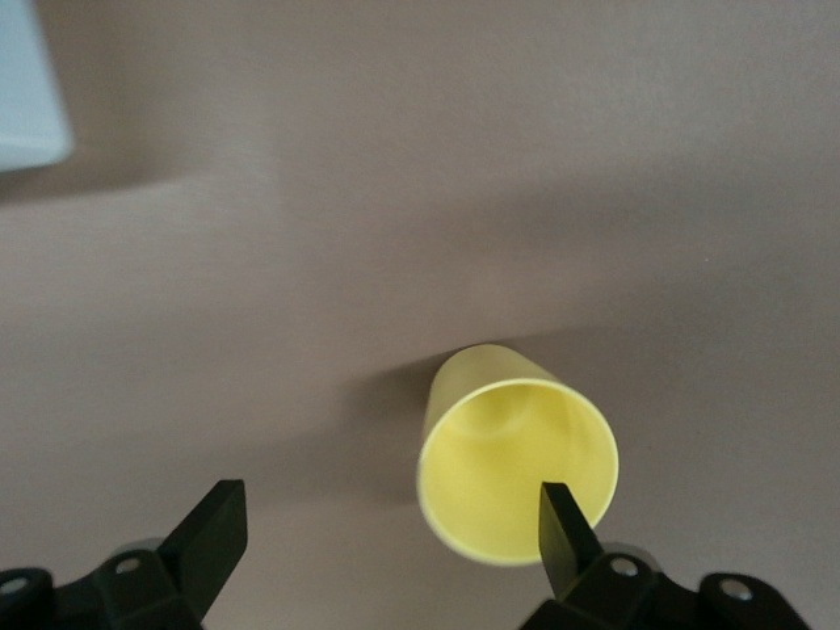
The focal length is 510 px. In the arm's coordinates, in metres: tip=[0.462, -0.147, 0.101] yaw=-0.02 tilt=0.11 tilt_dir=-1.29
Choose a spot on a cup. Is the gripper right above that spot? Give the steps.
Cup: pixel (505, 460)
Going straight down, the gripper lands at: (397, 399)
Offset right in the image ≈ 0.054 m
Offset up in the image ≈ -0.025 m
Image right, in the arm's axes = (cos(yaw), sin(yaw)) = (cos(-0.02), sin(-0.02)) = (1.000, -0.020)
Image up, in the arm's axes = (-sin(yaw), cos(yaw)) = (0.020, 1.000)
Move = offset right · image right + offset up · image up = 0.054 · (1.000, -0.020) + (-0.025) · (0.020, 1.000) = (0.053, -0.026) m
New position = tip + move = (0.462, -0.147) + (0.053, -0.026) = (0.515, -0.173) m
Length of the move = √(0.053² + (-0.026)²) = 0.059 m
Lined up (within 0.02 m)? 0.059 ≥ 0.02, so no
